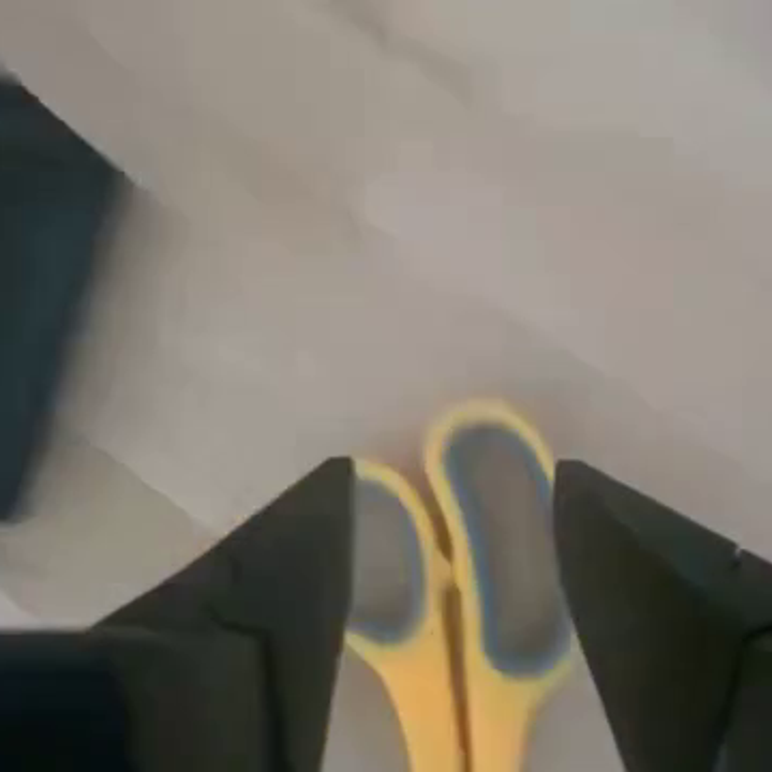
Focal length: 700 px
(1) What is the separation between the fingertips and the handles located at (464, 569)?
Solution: about 0.070 meters
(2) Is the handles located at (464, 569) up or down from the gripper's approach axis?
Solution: down
